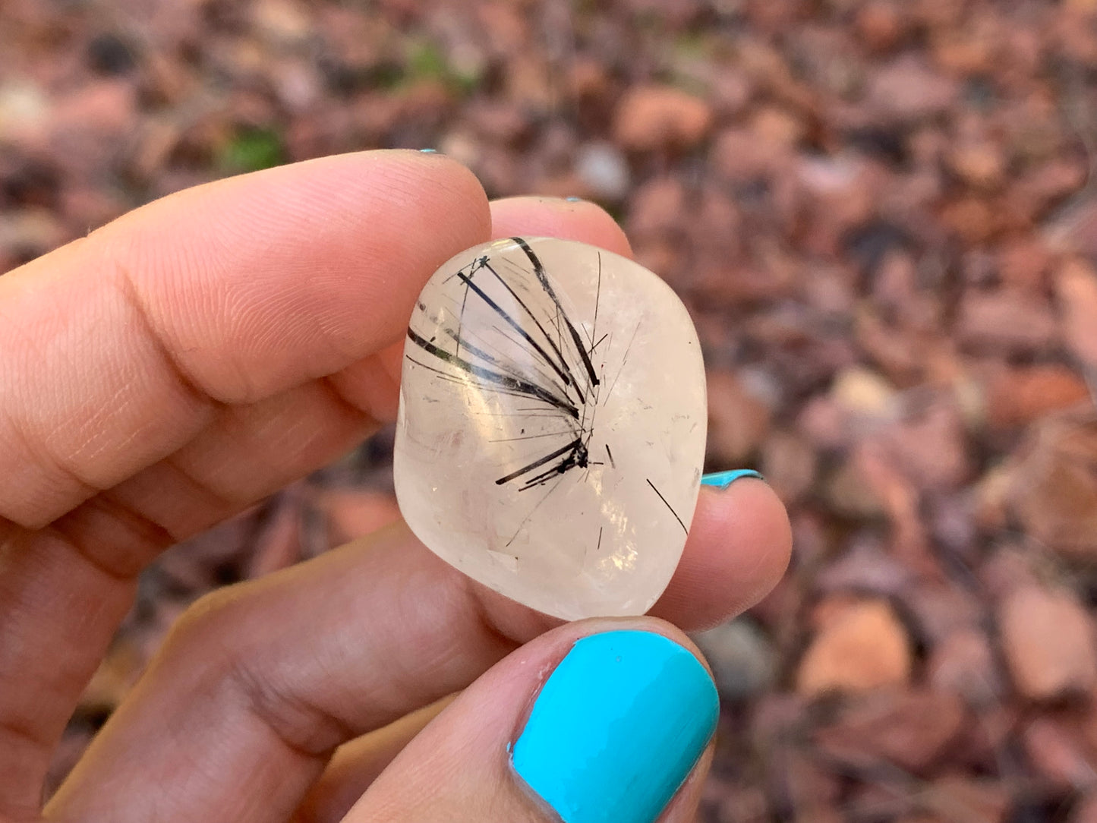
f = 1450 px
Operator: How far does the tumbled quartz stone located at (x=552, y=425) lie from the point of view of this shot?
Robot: 10.8 cm
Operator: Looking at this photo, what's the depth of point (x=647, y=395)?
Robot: 10.9 cm
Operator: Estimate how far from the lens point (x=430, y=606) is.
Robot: 12.9 cm
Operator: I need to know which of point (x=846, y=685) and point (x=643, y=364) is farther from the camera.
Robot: point (x=846, y=685)
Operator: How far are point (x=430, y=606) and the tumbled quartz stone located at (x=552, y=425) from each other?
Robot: 2.9 cm
